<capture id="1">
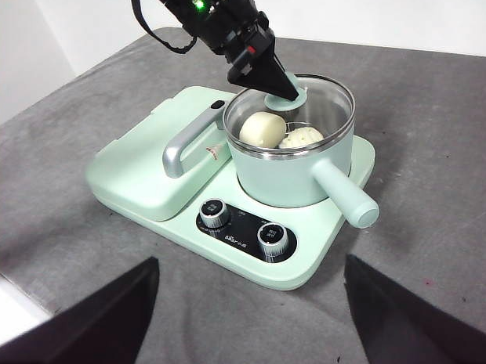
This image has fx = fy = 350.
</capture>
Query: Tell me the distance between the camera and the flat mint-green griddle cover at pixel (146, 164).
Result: Approximately 488 millimeters.
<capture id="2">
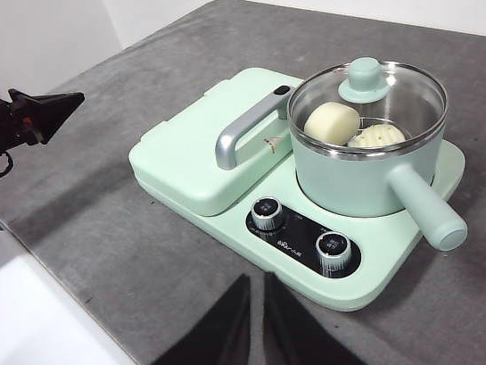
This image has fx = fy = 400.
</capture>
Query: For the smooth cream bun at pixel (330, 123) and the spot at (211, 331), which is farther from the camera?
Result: The farther one is the smooth cream bun at pixel (330, 123).
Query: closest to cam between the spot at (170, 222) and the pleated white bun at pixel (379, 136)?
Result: Should be the pleated white bun at pixel (379, 136).
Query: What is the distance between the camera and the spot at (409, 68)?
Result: The spot at (409, 68) sits about 433 millimeters away.
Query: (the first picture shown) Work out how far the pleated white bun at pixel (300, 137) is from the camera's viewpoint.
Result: About 419 millimeters.
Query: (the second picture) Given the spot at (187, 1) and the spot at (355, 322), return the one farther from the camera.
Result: Farther: the spot at (187, 1)
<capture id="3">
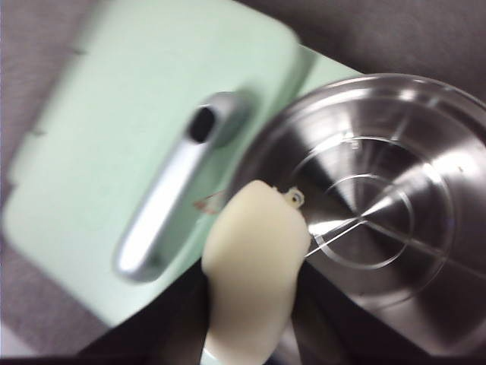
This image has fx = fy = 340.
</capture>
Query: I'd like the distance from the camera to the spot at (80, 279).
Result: 266 millimeters or so.
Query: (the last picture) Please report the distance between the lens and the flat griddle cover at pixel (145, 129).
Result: The camera is 253 millimeters from the flat griddle cover at pixel (145, 129).
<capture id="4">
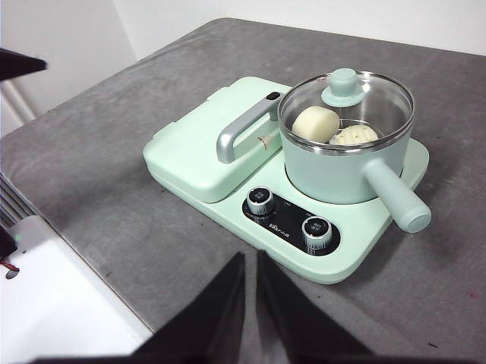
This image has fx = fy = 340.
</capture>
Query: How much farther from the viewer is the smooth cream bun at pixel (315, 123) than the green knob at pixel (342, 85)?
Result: It's 60 millimeters farther away.
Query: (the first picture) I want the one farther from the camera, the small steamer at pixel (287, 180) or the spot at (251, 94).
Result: The spot at (251, 94) is more distant.
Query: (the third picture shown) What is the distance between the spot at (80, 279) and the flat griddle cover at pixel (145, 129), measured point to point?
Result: That's roughly 127 millimeters.
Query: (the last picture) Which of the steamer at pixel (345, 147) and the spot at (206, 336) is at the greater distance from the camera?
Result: I think the steamer at pixel (345, 147).
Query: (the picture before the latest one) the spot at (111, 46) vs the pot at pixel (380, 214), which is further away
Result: The more distant is the spot at (111, 46).
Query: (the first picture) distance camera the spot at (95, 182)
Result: It's roughly 490 millimeters from the lens.
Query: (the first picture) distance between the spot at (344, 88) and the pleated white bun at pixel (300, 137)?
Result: That's roughly 81 millimeters.
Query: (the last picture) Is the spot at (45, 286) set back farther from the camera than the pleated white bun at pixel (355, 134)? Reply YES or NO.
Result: YES
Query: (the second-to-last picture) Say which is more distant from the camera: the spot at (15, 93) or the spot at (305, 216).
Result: My answer is the spot at (15, 93).
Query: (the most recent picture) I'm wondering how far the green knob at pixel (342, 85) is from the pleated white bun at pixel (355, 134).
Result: About 61 millimeters.
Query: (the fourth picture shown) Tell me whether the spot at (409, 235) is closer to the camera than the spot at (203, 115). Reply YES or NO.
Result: YES
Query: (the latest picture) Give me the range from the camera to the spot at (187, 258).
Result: About 468 millimeters from the camera.
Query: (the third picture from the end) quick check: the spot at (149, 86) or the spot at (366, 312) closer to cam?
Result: I'd say the spot at (366, 312).
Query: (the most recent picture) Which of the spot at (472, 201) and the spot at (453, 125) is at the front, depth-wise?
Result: The spot at (472, 201) is closest.
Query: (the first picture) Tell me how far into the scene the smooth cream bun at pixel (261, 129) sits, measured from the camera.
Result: About 440 millimeters from the camera.
